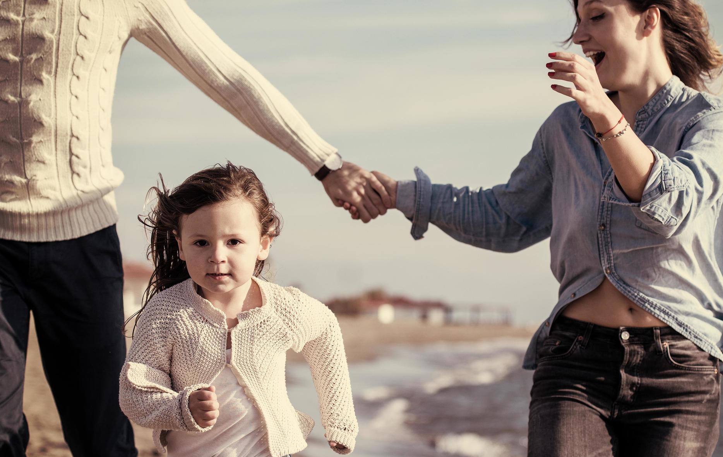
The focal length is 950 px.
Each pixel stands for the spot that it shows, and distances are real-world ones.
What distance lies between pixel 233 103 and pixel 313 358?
1.10 m

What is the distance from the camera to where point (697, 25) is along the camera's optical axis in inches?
121

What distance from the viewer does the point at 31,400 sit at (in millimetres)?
9879

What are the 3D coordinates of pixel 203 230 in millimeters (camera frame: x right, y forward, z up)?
(-425, 2584, -6)

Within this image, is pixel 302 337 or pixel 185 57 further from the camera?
pixel 185 57

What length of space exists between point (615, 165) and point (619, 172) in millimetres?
22

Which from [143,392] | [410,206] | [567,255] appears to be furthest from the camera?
[410,206]

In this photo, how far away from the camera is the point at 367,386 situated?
1693cm

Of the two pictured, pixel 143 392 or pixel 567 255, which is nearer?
pixel 143 392

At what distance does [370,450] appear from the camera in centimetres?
992

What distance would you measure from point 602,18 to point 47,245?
1.88m

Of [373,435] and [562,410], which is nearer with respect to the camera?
[562,410]

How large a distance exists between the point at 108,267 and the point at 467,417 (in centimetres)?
1064

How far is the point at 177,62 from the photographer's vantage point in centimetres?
333

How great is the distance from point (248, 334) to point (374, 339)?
30284mm

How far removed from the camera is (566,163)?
3.03 meters

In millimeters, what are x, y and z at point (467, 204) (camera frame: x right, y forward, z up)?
(384, 3402, 87)

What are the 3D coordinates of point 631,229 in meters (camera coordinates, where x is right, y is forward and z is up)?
(0.79, 2.75, 0.00)

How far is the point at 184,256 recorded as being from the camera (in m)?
2.66

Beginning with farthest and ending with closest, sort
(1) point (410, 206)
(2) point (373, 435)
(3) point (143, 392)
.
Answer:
(2) point (373, 435)
(1) point (410, 206)
(3) point (143, 392)

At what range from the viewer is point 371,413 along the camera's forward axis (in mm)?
13046

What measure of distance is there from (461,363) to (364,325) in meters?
13.1

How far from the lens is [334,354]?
2693 mm
